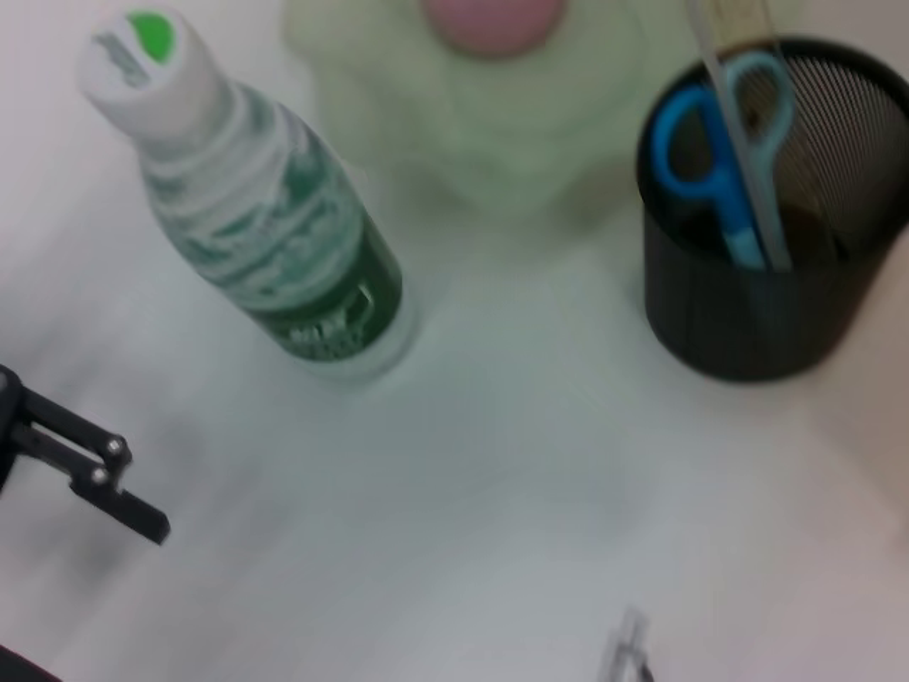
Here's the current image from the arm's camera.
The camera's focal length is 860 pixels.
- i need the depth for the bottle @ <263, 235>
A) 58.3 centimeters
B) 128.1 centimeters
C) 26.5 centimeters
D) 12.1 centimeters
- C)
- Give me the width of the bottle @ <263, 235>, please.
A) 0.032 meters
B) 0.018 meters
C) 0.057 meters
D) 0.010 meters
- C)
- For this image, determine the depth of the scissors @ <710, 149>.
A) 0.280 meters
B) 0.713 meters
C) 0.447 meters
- A)
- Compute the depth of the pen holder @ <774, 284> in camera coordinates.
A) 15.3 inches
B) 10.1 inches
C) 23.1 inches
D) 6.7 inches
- B)
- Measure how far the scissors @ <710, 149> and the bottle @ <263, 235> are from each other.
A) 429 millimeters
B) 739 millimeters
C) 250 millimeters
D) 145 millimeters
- D)
